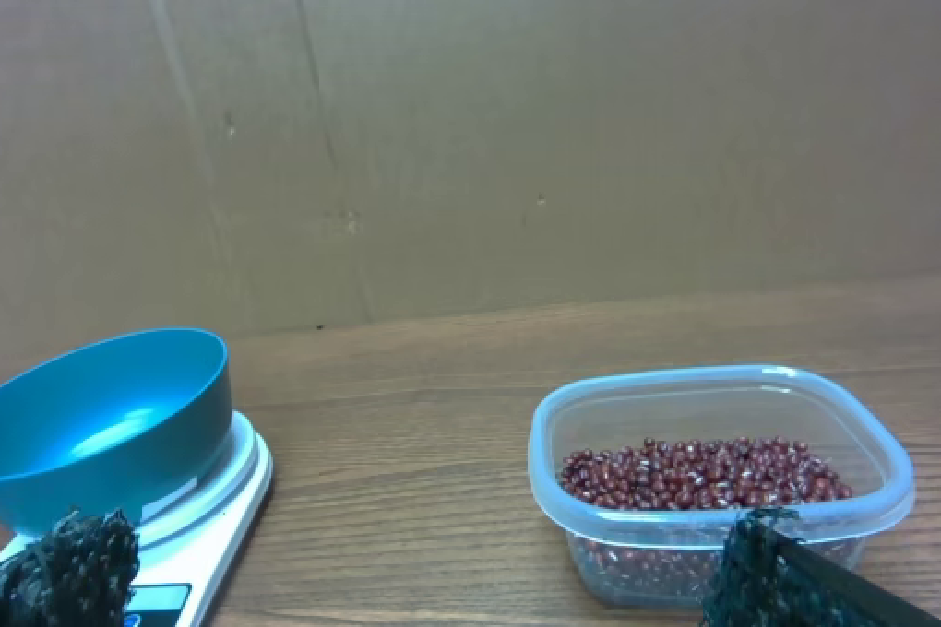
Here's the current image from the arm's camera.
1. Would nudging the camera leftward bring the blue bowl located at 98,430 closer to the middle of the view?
yes
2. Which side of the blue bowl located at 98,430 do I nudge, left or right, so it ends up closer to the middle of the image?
left
